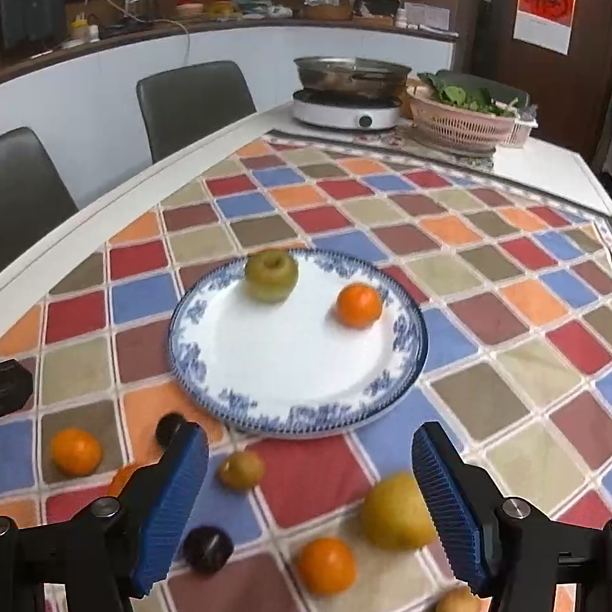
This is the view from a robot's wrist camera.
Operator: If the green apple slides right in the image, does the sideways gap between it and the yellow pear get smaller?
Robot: yes
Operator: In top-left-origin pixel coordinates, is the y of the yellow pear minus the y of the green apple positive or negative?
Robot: positive
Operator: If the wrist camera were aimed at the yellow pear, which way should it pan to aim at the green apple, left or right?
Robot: left
